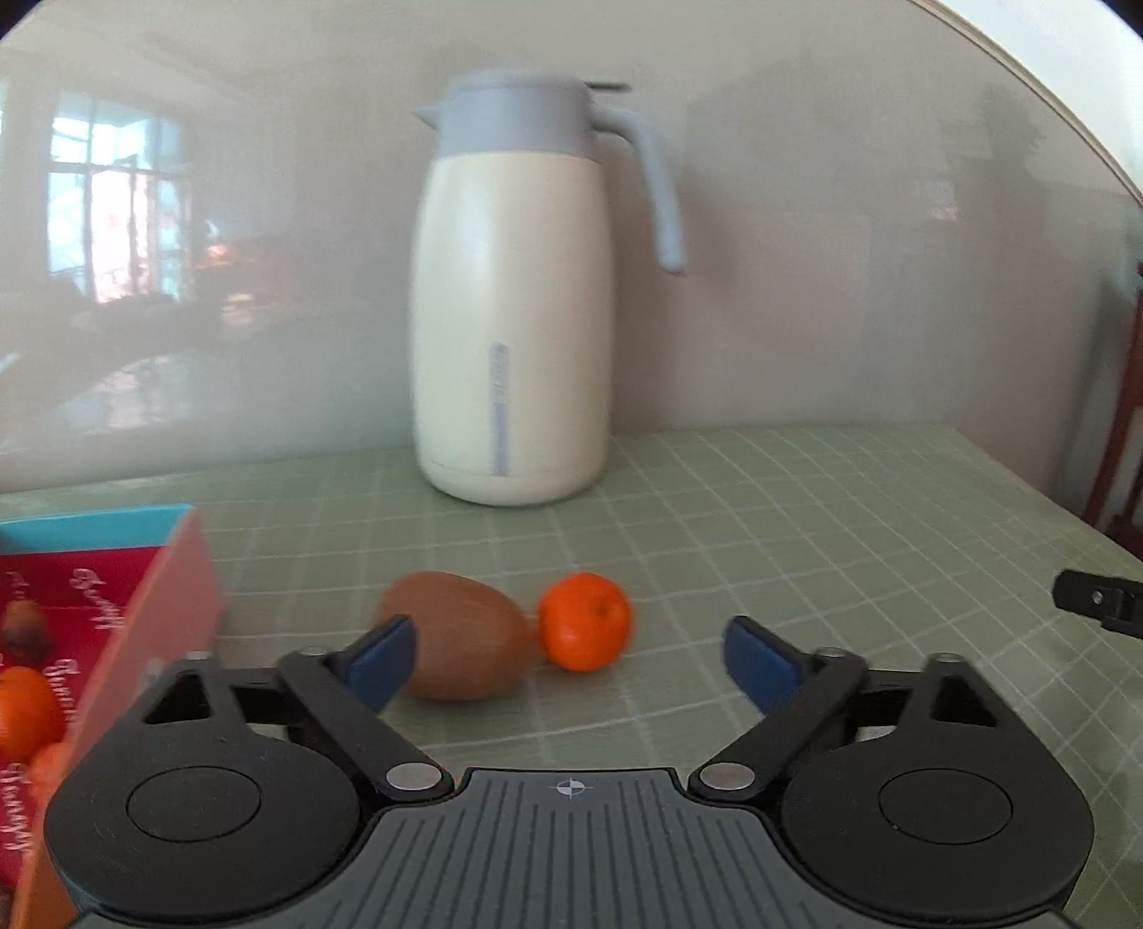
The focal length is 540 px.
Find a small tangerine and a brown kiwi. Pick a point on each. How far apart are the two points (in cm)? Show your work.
Small tangerine: pixel (584, 620), depth ≈ 19.4 cm
Brown kiwi: pixel (465, 654), depth ≈ 17.3 cm
Difference across the image ≈ 4.2 cm
Depth difference = 19.4 - 17.3 = 2.1 cm
Distance = √(difference across the image² + depth difference²) = √(4.2² + 2.1²) = 4.7 cm
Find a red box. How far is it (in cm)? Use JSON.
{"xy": [154, 615], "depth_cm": 14.8}
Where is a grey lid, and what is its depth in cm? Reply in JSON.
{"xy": [514, 117], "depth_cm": 23.6}
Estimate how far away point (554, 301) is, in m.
0.278
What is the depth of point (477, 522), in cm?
31.0
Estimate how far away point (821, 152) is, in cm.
38.0
